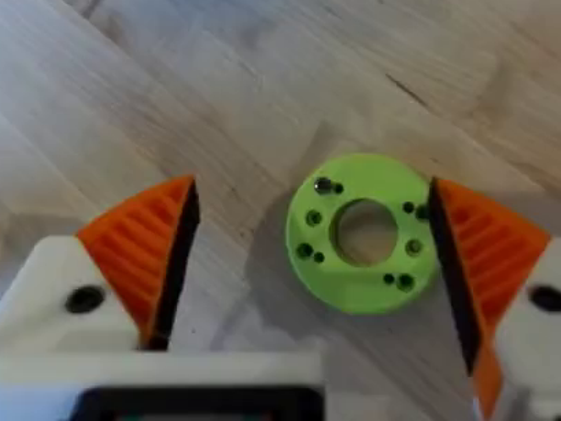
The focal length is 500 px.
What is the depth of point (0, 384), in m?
0.107
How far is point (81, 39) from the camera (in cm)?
34.8
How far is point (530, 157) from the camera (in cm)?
28.0
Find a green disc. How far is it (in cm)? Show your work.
Position in the image: (360, 176)
Endpoints: (351, 155), (368, 312)
Size in the image = √((368 − 351)² + (312 − 155)²) = 158 px
Actual size ≈ 8.7 cm
Depth = focal length × actual size ÷ size in the image = 500 × 8.7 ÷ 158 = 27.5 cm
